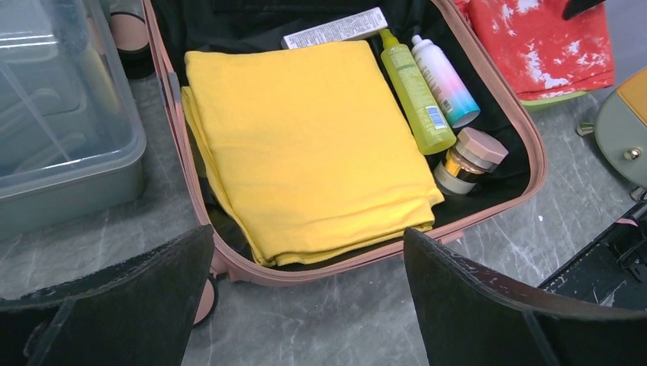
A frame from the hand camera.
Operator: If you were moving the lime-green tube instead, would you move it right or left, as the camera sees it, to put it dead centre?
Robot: Left.
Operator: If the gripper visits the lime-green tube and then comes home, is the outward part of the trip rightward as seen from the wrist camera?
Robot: Yes.
